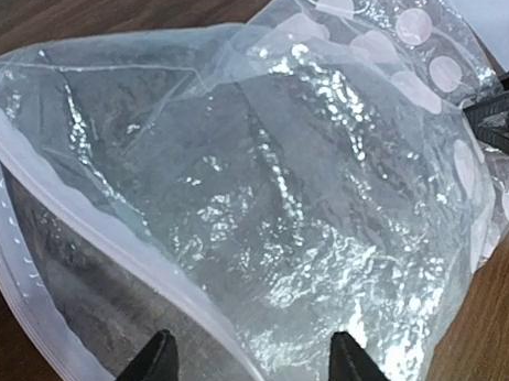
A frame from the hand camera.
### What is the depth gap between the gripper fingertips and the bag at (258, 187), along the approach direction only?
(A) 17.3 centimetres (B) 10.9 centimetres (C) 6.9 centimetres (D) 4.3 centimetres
B

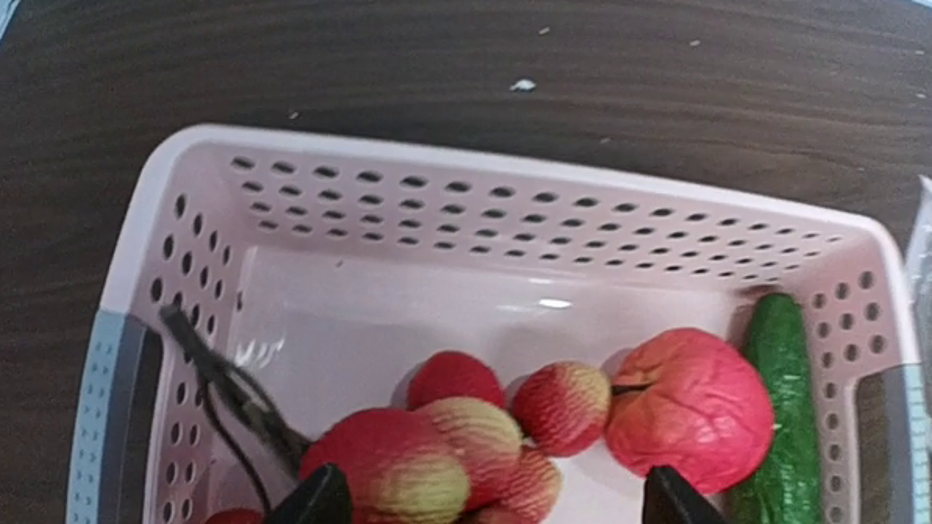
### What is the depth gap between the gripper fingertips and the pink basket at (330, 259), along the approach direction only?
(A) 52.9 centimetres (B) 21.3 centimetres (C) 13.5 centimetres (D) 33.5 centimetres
C

